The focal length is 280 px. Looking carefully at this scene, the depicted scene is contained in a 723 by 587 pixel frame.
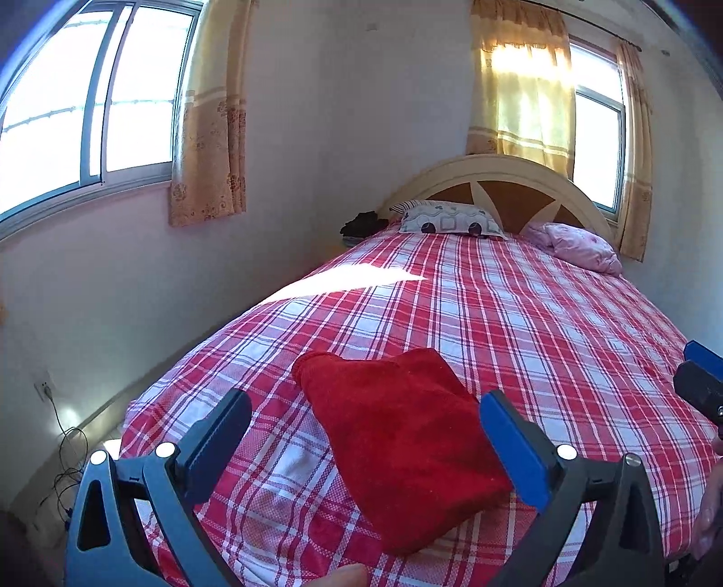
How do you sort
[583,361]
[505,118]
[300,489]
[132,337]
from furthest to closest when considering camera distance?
[505,118], [132,337], [583,361], [300,489]

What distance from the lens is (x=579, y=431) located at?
11.33 inches

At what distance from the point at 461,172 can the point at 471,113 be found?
45.2 cm

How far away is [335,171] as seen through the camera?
1942 millimetres

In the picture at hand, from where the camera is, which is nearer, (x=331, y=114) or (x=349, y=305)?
(x=349, y=305)

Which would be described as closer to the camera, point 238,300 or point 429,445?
point 429,445

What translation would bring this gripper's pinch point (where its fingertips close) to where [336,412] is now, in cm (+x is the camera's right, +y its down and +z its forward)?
(-2.7, 7.1, 14.1)

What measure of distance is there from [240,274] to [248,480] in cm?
139.9

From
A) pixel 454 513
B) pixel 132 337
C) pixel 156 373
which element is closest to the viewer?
pixel 454 513

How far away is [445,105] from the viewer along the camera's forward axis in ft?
4.820

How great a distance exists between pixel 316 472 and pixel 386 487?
8.7 centimetres

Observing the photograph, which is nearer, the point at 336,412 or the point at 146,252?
the point at 336,412

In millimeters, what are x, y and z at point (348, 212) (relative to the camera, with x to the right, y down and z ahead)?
(-115, -748, 2038)

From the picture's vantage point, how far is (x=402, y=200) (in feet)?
6.043

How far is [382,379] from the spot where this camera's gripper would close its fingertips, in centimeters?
21.4

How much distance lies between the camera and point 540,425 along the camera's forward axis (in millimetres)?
312

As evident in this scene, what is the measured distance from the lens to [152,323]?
95.4 cm

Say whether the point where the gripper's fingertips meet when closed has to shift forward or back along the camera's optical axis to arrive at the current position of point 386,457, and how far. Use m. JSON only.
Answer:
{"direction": "forward", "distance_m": 0.097}

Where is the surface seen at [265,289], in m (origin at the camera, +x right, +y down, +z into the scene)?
(-0.621, -0.133, 1.699)

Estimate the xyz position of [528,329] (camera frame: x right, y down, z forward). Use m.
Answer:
(0.368, 0.043, 0.542)

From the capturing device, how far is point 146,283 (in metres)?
0.893

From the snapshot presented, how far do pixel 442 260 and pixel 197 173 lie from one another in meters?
1.059

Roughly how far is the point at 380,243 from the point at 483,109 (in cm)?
129.6

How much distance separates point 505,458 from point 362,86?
228.0 centimetres

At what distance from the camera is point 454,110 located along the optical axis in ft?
4.817

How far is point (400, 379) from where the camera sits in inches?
13.45

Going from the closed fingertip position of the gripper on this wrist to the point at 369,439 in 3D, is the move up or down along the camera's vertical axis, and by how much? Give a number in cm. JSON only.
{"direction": "down", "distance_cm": 8.8}
